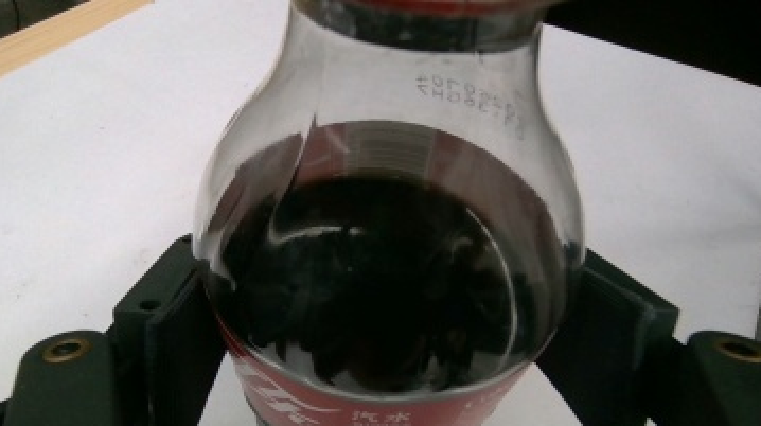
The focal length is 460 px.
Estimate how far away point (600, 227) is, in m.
0.26
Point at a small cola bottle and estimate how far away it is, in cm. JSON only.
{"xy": [386, 244], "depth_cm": 6.6}
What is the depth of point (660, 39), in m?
0.42
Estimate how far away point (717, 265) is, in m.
0.25
